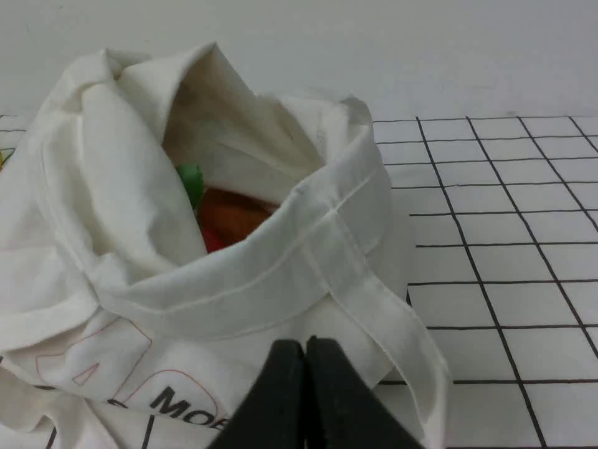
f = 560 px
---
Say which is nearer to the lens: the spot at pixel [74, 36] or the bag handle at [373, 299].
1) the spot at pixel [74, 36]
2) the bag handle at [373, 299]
2
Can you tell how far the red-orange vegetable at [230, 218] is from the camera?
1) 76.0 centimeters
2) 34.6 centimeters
2
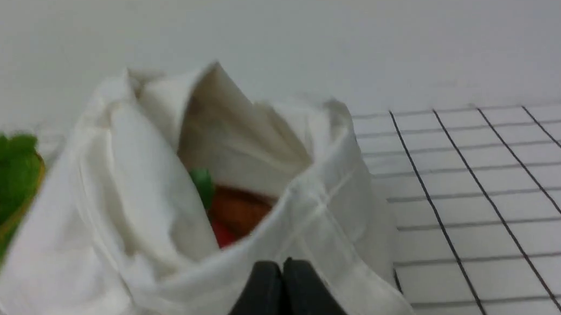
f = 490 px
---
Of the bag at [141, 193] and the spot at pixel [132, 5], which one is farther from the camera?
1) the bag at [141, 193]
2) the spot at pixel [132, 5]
2
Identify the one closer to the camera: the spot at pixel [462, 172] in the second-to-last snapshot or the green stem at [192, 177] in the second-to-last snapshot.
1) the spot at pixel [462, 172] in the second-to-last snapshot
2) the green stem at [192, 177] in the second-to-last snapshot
2
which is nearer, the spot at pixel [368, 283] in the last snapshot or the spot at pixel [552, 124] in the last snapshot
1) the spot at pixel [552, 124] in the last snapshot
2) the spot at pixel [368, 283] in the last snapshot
2
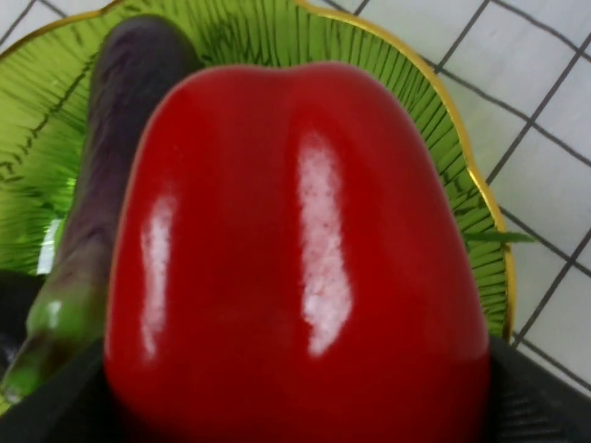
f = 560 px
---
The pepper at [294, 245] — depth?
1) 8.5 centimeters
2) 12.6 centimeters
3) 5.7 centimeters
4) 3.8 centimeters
1
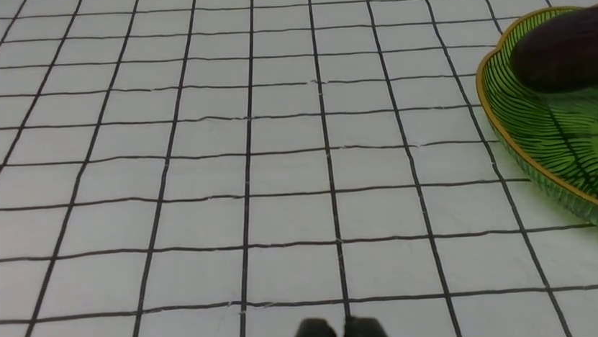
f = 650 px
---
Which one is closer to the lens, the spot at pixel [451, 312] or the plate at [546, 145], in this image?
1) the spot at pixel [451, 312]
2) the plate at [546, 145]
1
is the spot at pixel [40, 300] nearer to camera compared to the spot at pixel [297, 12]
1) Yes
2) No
1
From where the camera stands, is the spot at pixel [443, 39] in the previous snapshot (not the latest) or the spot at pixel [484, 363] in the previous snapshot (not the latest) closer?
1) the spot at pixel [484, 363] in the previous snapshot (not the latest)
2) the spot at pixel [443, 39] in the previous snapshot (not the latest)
1
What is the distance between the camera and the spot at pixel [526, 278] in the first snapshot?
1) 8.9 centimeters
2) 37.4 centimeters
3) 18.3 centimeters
2
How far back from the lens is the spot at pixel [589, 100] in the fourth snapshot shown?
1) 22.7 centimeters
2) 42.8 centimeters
2
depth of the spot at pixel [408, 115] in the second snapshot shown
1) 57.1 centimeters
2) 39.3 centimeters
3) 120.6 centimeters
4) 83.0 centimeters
1
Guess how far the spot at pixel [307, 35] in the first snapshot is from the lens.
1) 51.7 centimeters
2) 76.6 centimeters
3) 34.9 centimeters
1
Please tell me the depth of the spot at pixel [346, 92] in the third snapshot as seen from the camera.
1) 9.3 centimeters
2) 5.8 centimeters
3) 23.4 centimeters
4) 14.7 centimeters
1
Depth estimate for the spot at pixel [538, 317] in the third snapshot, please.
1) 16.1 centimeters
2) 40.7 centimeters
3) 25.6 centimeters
3
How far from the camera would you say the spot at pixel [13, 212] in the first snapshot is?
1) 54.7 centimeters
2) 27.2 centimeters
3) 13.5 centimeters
2
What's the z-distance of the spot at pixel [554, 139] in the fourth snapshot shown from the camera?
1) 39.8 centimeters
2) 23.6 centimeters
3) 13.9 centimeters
1
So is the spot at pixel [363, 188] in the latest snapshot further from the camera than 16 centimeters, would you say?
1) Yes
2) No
1
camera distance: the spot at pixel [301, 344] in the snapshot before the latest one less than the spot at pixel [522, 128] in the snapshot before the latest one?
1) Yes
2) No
1
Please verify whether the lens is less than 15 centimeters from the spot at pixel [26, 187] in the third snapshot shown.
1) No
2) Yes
1
